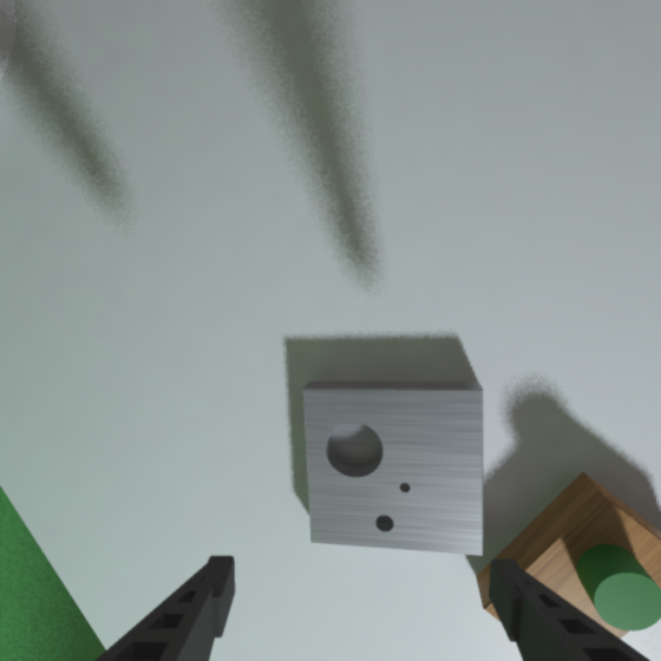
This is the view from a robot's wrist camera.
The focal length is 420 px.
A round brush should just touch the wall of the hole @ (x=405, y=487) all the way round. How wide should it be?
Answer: Approx. 4 millimeters.
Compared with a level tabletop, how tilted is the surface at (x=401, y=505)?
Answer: Approx. 0°.
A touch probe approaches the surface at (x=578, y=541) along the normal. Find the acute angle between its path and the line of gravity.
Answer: Approx. 0°.
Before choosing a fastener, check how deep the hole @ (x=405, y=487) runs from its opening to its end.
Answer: Approx. 3 millimeters.
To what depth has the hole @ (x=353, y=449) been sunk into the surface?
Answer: Approx. 9 millimeters.
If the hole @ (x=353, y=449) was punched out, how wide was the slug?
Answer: Approx. 24 millimeters.
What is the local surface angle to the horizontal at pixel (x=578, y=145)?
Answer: Approx. 0°.
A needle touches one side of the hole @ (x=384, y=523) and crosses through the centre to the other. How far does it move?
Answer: Approx. 8 millimeters.
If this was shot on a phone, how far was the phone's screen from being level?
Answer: Approx. 13°.
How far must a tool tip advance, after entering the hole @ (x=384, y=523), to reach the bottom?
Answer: Approx. 6 millimeters.
